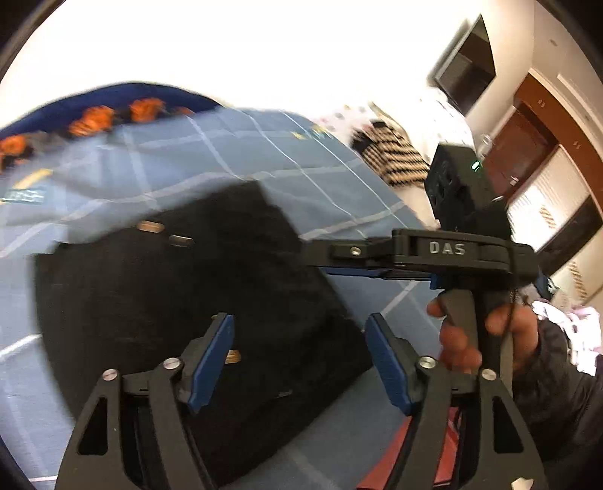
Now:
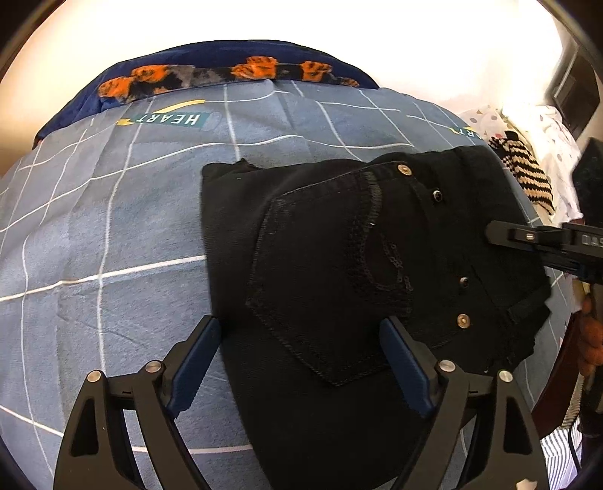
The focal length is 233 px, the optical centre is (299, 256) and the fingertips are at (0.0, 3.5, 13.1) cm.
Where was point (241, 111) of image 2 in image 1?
[70, 178]
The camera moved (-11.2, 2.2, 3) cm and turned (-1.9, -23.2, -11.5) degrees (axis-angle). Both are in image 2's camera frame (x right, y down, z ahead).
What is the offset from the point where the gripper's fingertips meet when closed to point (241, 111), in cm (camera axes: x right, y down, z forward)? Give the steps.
In image 1: (70, 178)
Lens distortion: too large to triangulate
Depth ≈ 25.0 cm
Right of the camera ≈ -7.5 cm
Down from the camera ≈ -18.6 cm
From the fingertips = (right, down, depth) − fingertips = (-7.5, -18.6, 25.0) − (0.0, 3.5, 13.1) = (-7.5, -22.1, 11.9) cm
Would closing now pinch that exact spot? no
